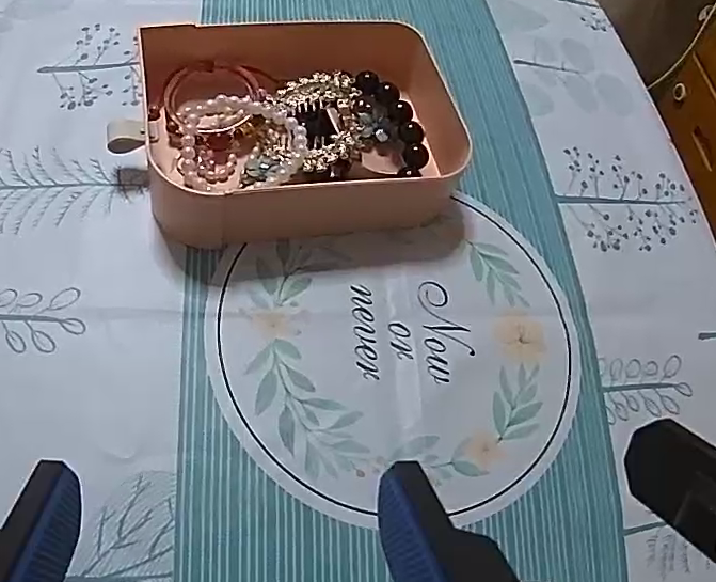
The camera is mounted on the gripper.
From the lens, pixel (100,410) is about 11 in away.
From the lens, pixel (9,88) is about 15 in away.
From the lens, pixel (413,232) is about 15 in away.
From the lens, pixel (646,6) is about 43 in away.
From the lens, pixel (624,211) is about 17 in away.
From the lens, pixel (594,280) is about 15 in away.
